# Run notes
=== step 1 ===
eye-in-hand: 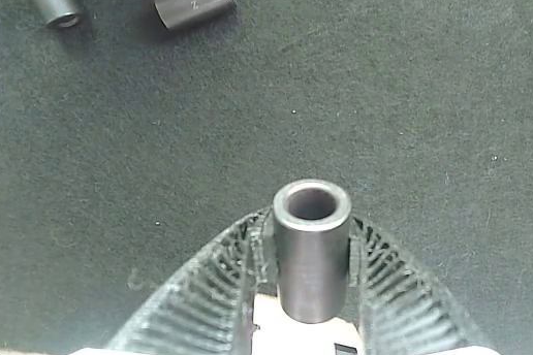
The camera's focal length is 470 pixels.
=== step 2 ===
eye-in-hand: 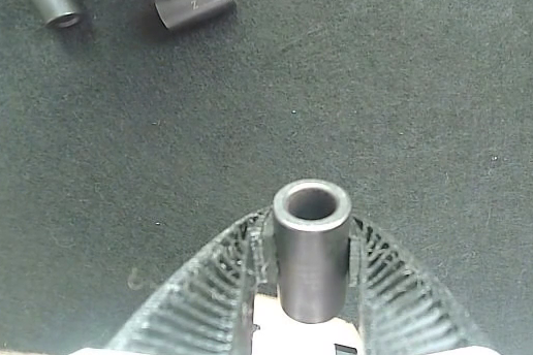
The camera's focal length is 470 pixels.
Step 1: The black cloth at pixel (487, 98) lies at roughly 10 inches from the camera.
